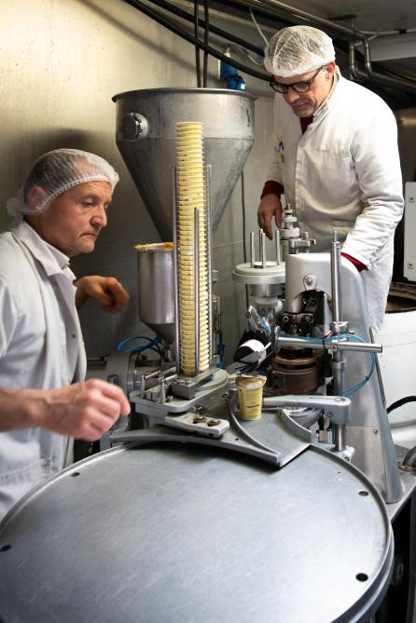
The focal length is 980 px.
**How far away does the surface at (329, 190) sit from the point where this was shot in metres?**
2.89m

**How far away does the surface at (127, 454) sit from the point where this was shot in metres?**
2.01m

**How far away does the blue cable at (348, 337) sit from the point where this was shot in metres?**
2.22m

**How far away does the white coat sleeve at (376, 184) sit from the point where this was shot in metres?**
2.75m

